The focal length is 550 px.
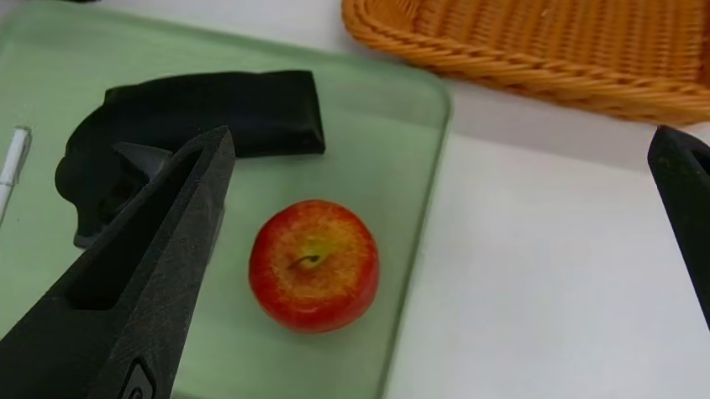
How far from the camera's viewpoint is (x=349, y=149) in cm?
40.7

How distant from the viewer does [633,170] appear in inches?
15.09

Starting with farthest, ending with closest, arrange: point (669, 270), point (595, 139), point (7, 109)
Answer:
point (7, 109) > point (595, 139) > point (669, 270)

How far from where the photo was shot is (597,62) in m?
0.40

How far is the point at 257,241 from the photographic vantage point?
1.059 ft

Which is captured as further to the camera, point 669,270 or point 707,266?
point 669,270

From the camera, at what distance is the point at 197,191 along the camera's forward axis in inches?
3.96

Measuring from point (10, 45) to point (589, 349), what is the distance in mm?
509

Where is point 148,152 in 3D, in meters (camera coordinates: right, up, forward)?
(-0.113, 0.026, 0.306)

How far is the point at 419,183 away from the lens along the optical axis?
39.3 cm

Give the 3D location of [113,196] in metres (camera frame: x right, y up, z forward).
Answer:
(-0.115, 0.002, 0.268)

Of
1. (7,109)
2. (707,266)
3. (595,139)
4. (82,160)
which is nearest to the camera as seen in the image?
(707,266)

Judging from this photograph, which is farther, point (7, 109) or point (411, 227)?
point (7, 109)

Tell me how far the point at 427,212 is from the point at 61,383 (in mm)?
328

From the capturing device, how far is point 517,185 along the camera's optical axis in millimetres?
387

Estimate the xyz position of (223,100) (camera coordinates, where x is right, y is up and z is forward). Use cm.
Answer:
(-9.2, 7.0, 38.8)

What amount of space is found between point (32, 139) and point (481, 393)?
0.38 m

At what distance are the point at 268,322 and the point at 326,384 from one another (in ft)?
0.18

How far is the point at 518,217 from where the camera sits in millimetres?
380

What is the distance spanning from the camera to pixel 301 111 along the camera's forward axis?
37.9 centimetres

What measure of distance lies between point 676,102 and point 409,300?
8.08 inches

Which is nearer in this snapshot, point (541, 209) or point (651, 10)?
point (541, 209)
